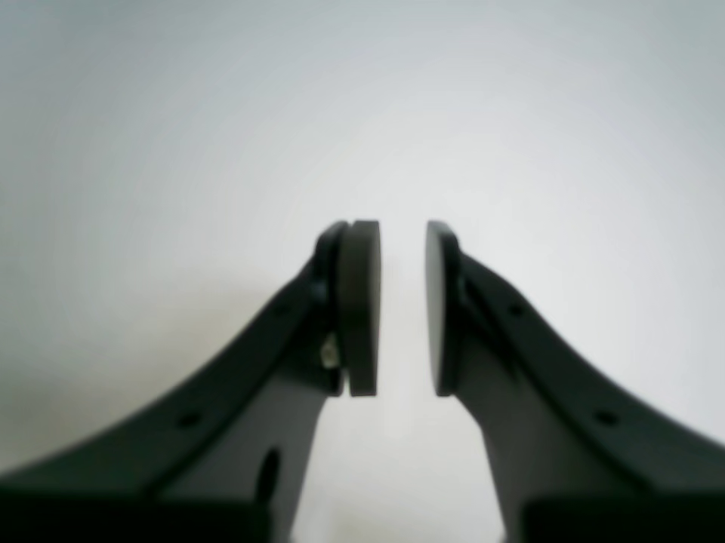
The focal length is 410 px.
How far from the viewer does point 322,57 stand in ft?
0.828

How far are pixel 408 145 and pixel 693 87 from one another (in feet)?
0.713

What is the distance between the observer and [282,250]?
195mm

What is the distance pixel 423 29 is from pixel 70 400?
0.278 m

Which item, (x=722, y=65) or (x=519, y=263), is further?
(x=722, y=65)

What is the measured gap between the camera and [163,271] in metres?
0.188

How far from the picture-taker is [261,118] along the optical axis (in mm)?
229

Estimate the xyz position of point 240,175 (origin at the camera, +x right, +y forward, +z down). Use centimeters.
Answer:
(-6.0, 21.2, -4.8)

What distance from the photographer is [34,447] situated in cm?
15.6

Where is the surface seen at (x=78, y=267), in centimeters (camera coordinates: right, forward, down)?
(-12.0, 18.7, -0.2)

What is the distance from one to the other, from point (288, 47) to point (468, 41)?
117mm

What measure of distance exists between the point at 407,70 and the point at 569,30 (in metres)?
0.134

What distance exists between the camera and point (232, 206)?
0.204m

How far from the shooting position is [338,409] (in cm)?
16.6

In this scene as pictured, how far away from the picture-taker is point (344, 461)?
0.158 m

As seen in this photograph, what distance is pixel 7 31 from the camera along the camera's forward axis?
24.4 cm

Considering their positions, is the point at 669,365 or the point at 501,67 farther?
the point at 501,67

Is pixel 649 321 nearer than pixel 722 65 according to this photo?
Yes

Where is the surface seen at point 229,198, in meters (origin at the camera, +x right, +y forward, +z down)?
(-0.063, 0.205, -0.035)

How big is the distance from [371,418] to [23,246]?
0.165 m

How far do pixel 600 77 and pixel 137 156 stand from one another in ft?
0.932
